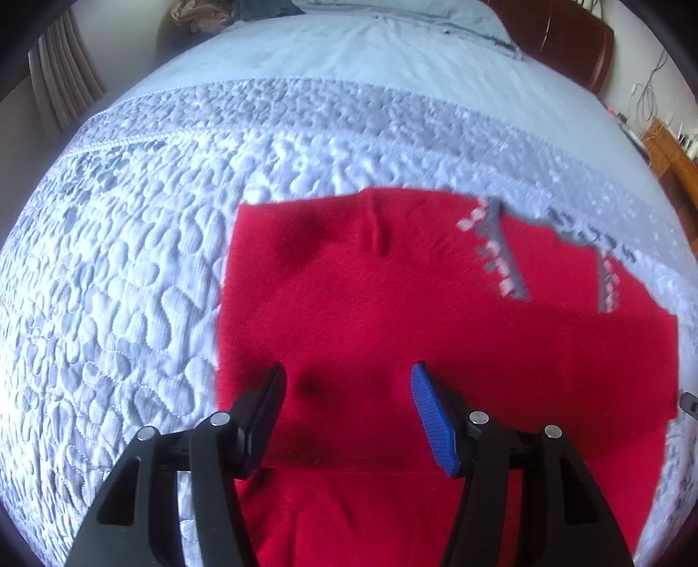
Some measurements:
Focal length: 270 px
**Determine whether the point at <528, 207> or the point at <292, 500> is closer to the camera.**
The point at <292, 500> is nearer the lens.

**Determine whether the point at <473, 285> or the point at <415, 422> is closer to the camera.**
The point at <415, 422> is nearer the lens.

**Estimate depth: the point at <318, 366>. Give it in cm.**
Close to 12.9 cm.

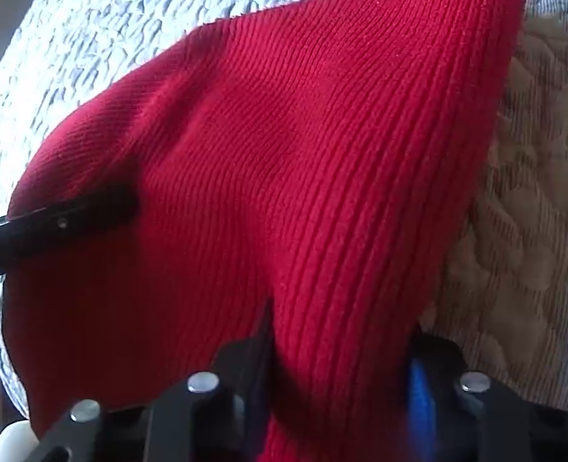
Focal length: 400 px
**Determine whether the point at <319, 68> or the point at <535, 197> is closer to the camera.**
The point at <535, 197> is nearer the lens.

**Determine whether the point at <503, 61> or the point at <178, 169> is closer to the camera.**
The point at <503, 61> is nearer the lens.

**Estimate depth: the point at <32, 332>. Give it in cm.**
Close to 16.4 cm.

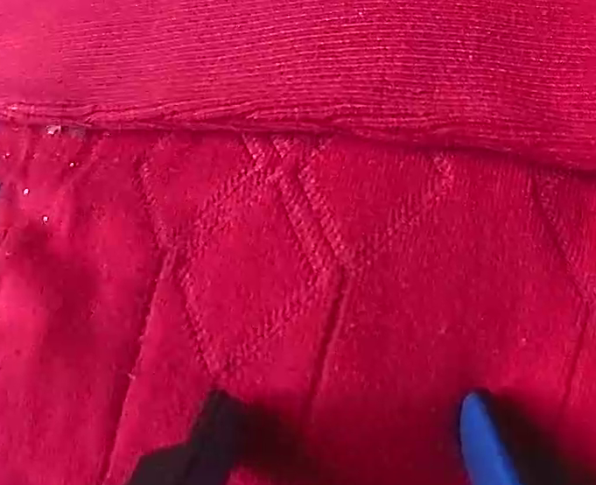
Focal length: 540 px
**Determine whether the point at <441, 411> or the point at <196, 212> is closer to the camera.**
The point at <441, 411> is nearer the lens.

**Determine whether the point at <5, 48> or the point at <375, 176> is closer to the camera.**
The point at <375, 176> is nearer the lens.

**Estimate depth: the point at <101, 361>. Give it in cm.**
Close to 13.4 cm.

